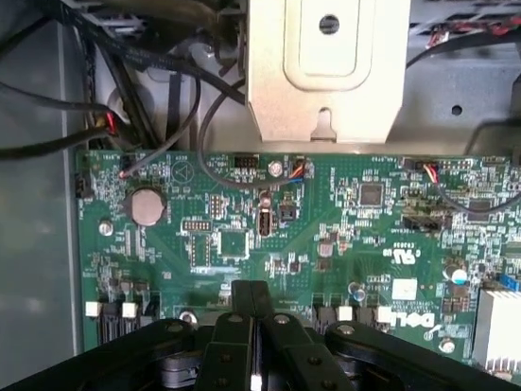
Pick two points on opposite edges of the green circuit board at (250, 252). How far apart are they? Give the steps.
Real span ≈ 23.5 cm
Endpoints: (80, 246), (502, 262)
Span in the image = √((502 − 80)² + (262 − 246)²) = 422 px
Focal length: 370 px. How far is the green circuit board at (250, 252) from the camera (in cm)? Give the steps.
Depth = focal length × real span ÷ span in the image = 370 × 23.5 ÷ 422 = 20.6 cm
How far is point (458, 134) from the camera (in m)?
0.206
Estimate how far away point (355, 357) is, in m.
0.097
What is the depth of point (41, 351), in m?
0.179
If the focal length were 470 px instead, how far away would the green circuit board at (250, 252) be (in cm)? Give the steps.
Depth = focal length × real span ÷ span in the image = 470 × 23.5 ÷ 422 = 26.2 cm
